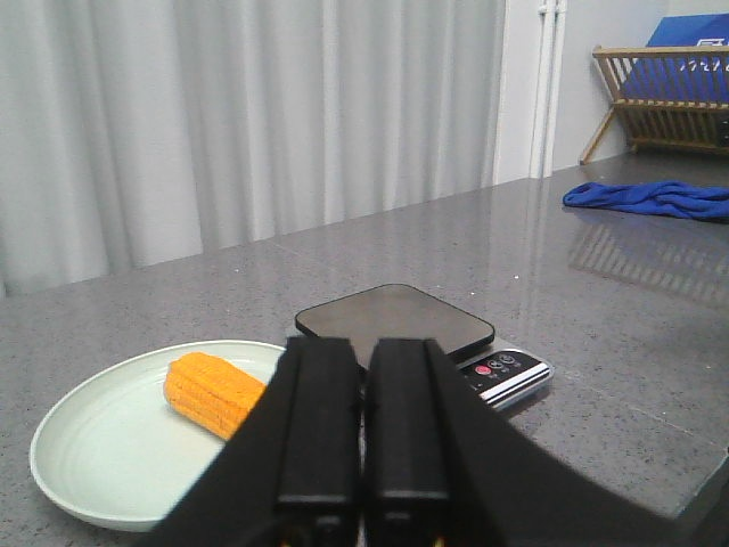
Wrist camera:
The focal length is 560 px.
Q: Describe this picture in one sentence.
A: A dark gripper reaches over a speckled grey surface holding a pale plate with an orange object on it, a dark flat item with rounded corners and a silver-and-black device, with a blue cloth and a wooden rack farther back near a light curtain.
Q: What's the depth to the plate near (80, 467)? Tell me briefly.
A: Somewhere near 14.4 in.
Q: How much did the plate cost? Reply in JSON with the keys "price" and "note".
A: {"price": null, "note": "The photo doesn't show what the plate cost, so I can't tell."}
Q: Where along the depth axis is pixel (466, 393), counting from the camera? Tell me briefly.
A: About 3.6 in from the camera.
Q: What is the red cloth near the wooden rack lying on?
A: The cloth near the rack is blue, not red, and it lies on the speckled grey surface.
